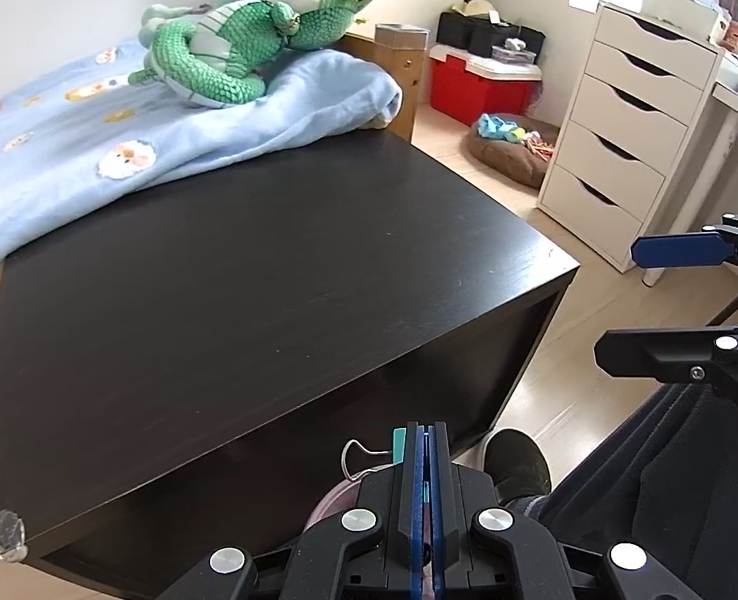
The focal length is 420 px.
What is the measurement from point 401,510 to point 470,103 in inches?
70.05

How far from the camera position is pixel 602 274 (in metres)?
1.023

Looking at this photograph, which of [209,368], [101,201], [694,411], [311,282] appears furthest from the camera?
[101,201]

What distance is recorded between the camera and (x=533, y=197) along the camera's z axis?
1.265m

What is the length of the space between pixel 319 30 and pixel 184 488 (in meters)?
0.687

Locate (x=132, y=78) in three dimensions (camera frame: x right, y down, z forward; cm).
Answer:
(-44.3, -40.8, 60.2)

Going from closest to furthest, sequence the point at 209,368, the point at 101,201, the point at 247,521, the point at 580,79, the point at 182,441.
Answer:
the point at 182,441 → the point at 209,368 → the point at 247,521 → the point at 101,201 → the point at 580,79

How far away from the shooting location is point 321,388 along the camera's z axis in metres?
0.290

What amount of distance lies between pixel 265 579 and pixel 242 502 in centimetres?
33.7

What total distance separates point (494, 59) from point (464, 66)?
0.430ft

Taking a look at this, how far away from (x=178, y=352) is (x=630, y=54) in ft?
3.574

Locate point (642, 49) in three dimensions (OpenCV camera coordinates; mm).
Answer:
(615, -621, 711)

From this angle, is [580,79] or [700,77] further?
[580,79]

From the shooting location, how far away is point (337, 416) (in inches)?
14.01

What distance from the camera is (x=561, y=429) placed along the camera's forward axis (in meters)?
0.685

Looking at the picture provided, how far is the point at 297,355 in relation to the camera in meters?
0.309

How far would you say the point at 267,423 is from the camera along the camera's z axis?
26.8cm

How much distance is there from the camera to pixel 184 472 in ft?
0.805

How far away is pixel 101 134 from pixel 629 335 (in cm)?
78.4

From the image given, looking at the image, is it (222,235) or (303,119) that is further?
(303,119)

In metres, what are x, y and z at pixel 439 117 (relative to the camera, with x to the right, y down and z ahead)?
(0.290, -0.813, 1.718)

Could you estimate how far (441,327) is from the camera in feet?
1.095

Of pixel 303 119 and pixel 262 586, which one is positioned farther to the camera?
pixel 303 119
